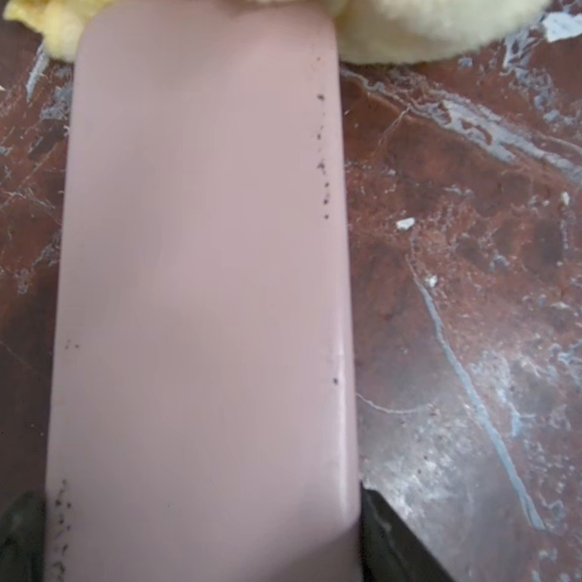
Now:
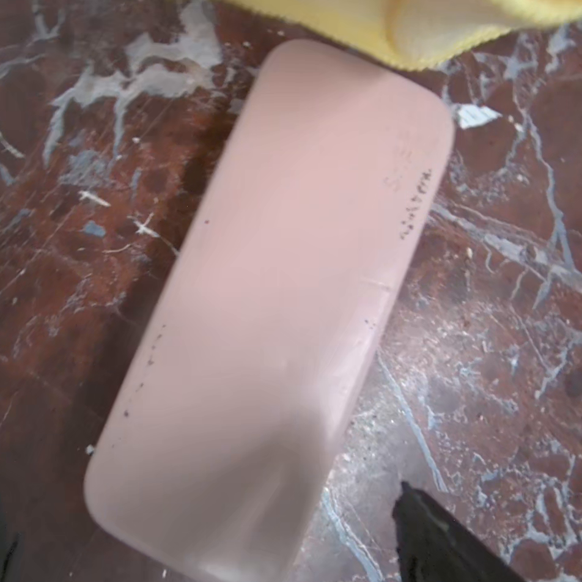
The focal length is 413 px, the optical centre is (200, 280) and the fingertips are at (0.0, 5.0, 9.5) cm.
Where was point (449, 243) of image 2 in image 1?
[535, 186]
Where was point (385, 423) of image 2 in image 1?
[448, 424]
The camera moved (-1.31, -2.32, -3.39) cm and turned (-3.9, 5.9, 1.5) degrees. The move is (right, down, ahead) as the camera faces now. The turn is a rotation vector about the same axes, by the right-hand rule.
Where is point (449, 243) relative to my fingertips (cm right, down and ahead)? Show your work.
Match in image 1: (535, 186)
Lens distortion: small
Without the rotation = (535, 186) rotated by (3.9, -5.9, -1.5) degrees = (472, 156)
Disparity in y = 156 - 243 = -87 px
Pixels from centre = 156 - 280 = -124 px
Depth = (focal length * move down - pixels from centre * move ahead) / disparity = (413 * (-2.32) - (-124) * (-3.39)) / (-87) = (-958.16 - 420.36) / (-87) = -1378.52 / (-87) = 15.8 cm
Right of the camera = (x - centre x) * depth / focal length = (449 - 200) * 15.8 / 413 = 9.5 cm
Down from the camera = (y - centre y) * depth / focal length = (243 - 280) * 15.8 / 413 = -1.4 cm
Offset = (right, down, depth) - fingertips = (9.5, -1.4, 15.8) - (0.0, 5.0, 9.5) = (9.5, -6.4, 6.3) cm
Between the fingers? no
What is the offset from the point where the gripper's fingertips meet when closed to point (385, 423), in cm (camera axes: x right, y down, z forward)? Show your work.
Match in image 1: (448, 424)
Lens distortion: small
Without the rotation = (448, 424) rotated by (3.9, -5.9, -1.5) degrees = (392, 381)
Disparity in y = 381 - 423 = -42 px
Pixels from centre = 381 - 280 = 101 px
Depth = (focal length * move down - pixels from centre * move ahead) / disparity = (413 * (-2.32) - 101 * (-3.39)) / (-42) = (-958.16 - (-342.39)) / (-42) = -615.77 / (-42) = 14.7 cm
Right of the camera ~ 6.6 cm
Down from the camera ~ 4.8 cm
Offset = (right, down, depth) - fingertips = (6.6, 4.8, 14.7) - (0.0, 5.0, 9.5) = (6.6, -0.2, 5.2) cm
Between the fingers? no
